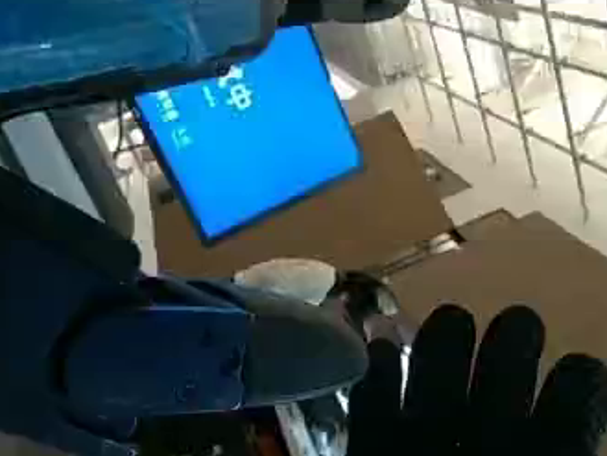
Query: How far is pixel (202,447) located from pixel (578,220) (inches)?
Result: 89.9 inches
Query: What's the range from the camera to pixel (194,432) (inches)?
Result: Close to 123.5 inches.
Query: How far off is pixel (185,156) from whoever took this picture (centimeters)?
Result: Its depth is about 130.2 centimeters.
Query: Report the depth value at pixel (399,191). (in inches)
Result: Somewhere near 166.3 inches.
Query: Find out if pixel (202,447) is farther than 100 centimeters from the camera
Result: yes
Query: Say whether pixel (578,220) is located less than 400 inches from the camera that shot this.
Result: yes
